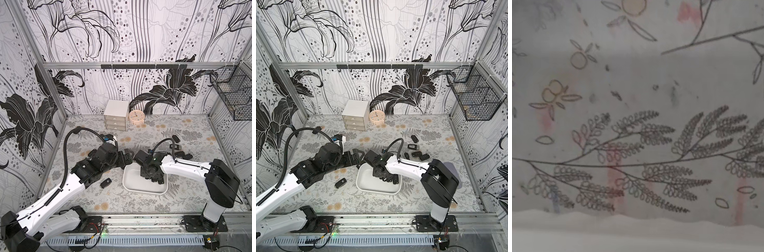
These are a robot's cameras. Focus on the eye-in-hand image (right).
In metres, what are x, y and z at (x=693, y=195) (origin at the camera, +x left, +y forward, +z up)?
(-0.022, 0.129, -0.025)

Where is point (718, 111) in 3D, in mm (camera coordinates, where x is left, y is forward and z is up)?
(-30, 127, 4)

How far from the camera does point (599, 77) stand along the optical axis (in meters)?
0.139

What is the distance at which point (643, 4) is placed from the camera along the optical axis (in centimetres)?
13.6

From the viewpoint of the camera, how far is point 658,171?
13.3 cm

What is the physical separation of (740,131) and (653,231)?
0.159 ft

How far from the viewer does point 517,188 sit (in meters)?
0.147

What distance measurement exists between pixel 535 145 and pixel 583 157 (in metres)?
0.019

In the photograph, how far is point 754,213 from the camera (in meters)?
0.122

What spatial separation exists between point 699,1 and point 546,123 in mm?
70

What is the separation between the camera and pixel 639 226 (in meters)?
0.134

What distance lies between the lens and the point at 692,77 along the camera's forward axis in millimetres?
130

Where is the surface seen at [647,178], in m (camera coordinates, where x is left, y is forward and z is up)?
(-0.004, 0.134, -0.019)

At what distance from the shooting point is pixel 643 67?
5.32 inches

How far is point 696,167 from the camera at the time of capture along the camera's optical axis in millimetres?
129
